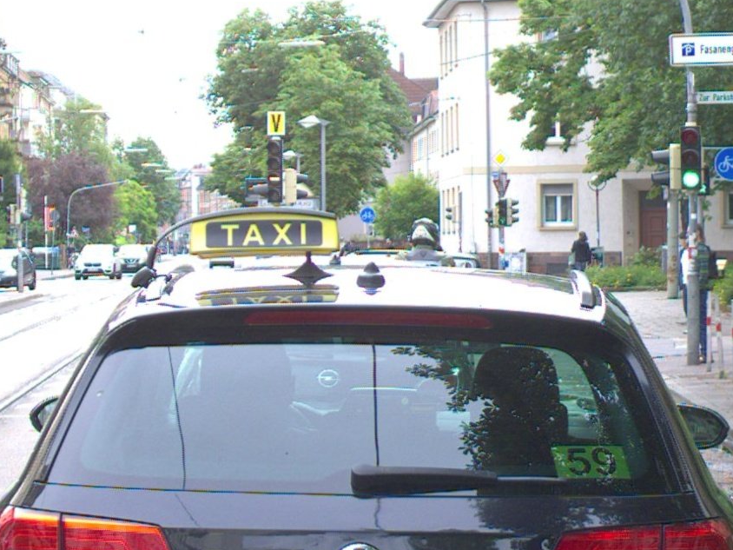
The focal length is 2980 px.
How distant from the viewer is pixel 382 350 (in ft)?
20.2

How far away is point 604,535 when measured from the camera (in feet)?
19.2

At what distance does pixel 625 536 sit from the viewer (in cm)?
588

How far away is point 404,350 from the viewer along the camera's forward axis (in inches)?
243
